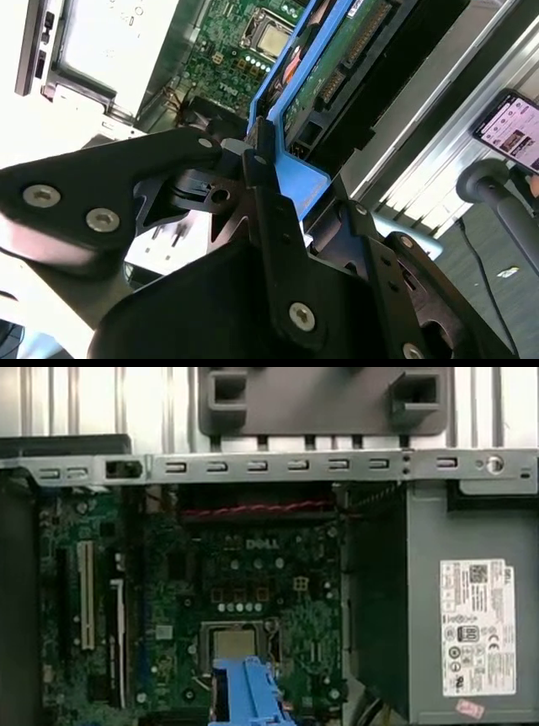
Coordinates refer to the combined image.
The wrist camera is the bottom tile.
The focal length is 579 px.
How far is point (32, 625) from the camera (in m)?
0.436
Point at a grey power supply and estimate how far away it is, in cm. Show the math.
Pixel: (467, 607)
Edge pixels: (446, 489), (451, 723)
Size in pixels = sqrt((451 - 446)^2 + (723 - 489)^2) = 234 px
Real size ≈ 13.3 cm
Distance from the camera = focal length * real size / size in pixels = 579 * 13.3 / 234 = 32.9 cm
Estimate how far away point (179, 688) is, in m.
0.466
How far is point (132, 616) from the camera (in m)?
0.411
